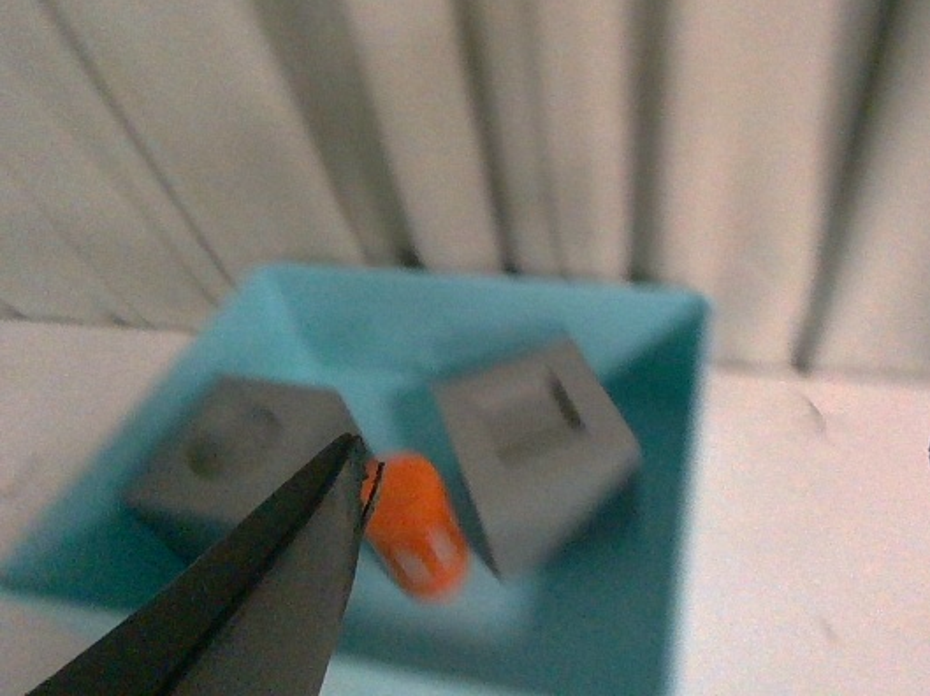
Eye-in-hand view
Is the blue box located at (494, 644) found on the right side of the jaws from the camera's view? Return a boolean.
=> false
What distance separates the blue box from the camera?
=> 14.4 inches
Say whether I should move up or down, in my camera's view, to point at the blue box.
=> down
